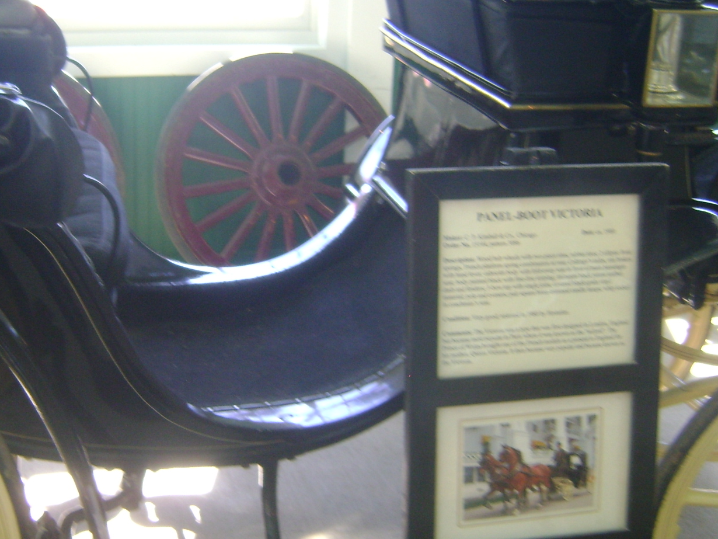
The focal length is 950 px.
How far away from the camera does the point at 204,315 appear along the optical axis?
1.94m

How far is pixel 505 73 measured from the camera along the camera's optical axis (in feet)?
5.04

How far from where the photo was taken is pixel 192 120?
10.6 feet

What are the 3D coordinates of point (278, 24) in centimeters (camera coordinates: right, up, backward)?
(-31, 94, -365)

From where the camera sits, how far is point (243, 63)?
10.7 ft

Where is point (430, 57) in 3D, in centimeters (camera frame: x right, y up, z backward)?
(13, 40, -183)

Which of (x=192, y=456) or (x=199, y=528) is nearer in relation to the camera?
(x=192, y=456)

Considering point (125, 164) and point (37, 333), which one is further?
point (125, 164)

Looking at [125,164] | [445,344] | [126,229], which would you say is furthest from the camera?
[125,164]

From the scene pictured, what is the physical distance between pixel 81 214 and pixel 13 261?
2.46ft

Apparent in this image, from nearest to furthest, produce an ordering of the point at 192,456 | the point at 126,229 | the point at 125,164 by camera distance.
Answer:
the point at 192,456, the point at 126,229, the point at 125,164

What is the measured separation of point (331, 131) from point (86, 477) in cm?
239

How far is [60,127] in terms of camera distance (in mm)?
1251

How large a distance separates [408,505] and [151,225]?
2.50 metres

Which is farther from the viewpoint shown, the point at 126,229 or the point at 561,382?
the point at 126,229

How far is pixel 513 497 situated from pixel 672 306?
0.92 metres

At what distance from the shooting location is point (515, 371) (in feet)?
3.99

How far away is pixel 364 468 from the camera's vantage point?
2.35 metres

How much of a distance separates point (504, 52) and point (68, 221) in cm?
96

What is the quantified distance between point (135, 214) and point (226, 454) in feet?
6.99

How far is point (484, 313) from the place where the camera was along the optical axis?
1.20 metres

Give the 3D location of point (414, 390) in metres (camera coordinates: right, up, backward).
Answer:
(0.07, -0.15, -1.17)

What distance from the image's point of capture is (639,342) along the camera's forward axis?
1.26m
